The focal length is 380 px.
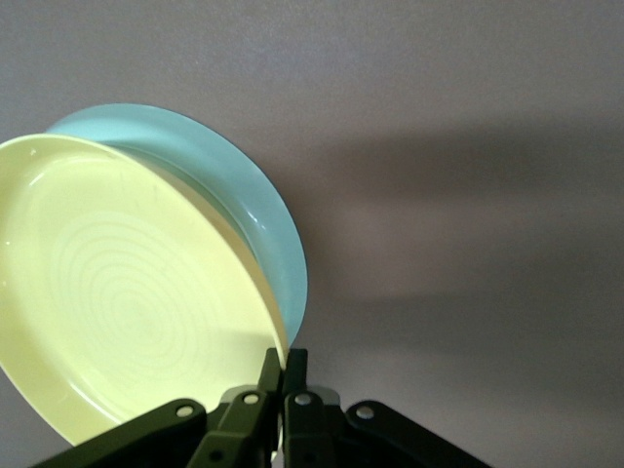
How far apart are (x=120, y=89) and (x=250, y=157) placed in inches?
2.77

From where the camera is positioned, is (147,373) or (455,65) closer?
(455,65)

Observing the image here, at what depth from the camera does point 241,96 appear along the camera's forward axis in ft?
0.563

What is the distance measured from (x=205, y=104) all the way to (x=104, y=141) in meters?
0.056

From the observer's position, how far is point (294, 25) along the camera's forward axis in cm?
15.8

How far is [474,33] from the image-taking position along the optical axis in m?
0.149

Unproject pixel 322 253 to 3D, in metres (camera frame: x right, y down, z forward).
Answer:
(0.004, 0.009, 0.193)

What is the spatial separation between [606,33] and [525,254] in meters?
0.093

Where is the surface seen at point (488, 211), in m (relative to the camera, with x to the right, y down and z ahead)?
(0.080, -0.011, 0.173)

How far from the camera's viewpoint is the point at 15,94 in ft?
0.620

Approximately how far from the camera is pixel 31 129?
0.196 meters

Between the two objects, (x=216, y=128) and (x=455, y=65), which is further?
(x=216, y=128)

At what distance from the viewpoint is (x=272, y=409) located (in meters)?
0.119

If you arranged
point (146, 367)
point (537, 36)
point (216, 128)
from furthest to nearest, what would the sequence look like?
1. point (146, 367)
2. point (216, 128)
3. point (537, 36)

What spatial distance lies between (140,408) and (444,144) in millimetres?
210

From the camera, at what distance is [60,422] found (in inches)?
7.88

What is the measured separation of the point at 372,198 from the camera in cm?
17.9

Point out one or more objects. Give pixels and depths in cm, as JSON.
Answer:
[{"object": "yellow plate", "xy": [117, 303], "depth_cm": 18.9}, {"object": "green plate", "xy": [249, 210], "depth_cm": 18.0}]
